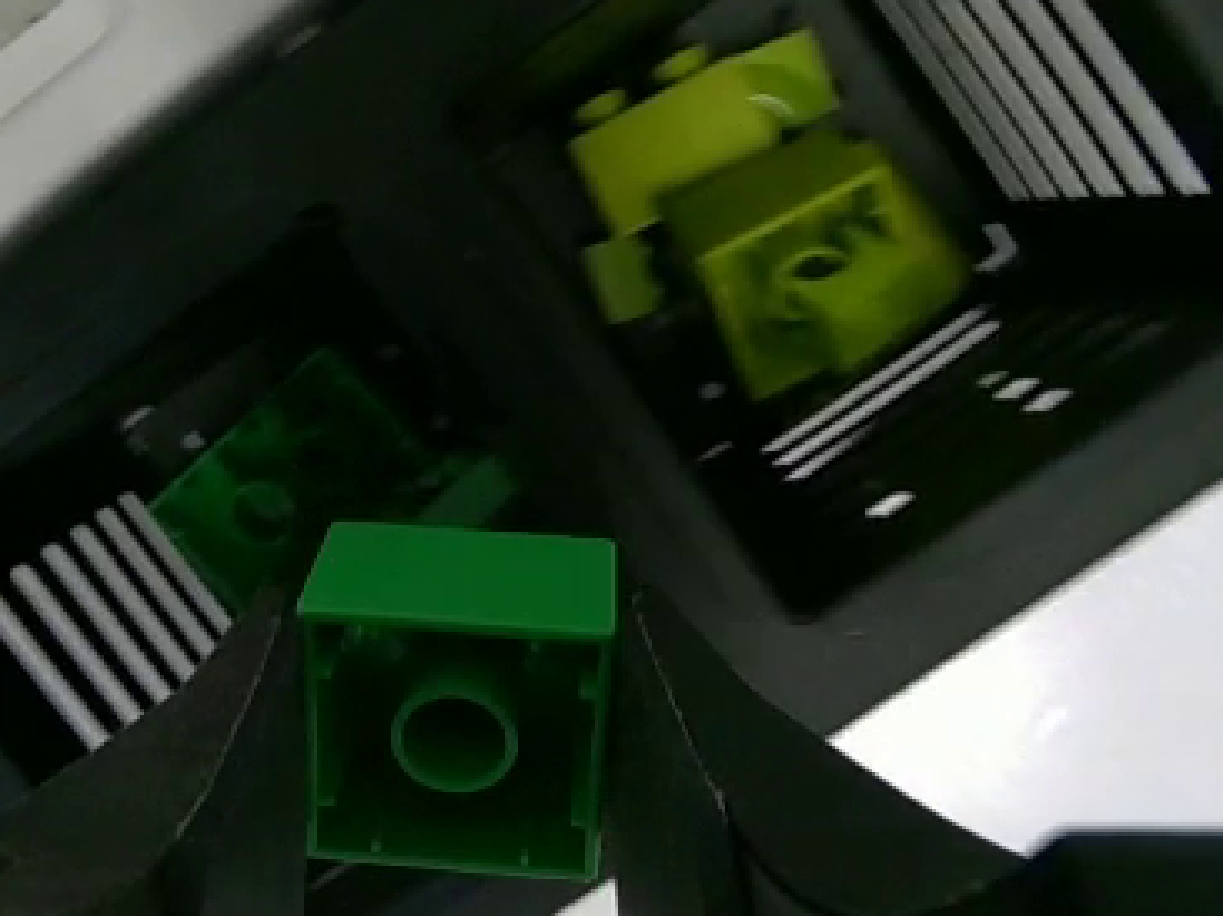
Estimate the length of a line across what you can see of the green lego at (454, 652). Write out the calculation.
Actual span ≈ 3.5 cm
Endpoints: (439, 867), (464, 530)
Span in the image = √((464 − 439)² + (867 − 530)²) = 338 px
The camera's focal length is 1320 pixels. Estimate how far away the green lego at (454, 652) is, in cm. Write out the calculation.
Distance = focal length × actual span / span in the image = 1320 × 3.5 / 338 = 13.7 cm
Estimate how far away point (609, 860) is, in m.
0.144
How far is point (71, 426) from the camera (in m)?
0.181
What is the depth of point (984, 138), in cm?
23.0
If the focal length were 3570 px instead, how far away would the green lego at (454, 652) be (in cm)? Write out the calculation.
Distance = focal length × actual span / span in the image = 3570 × 3.5 / 338 = 37.0 cm
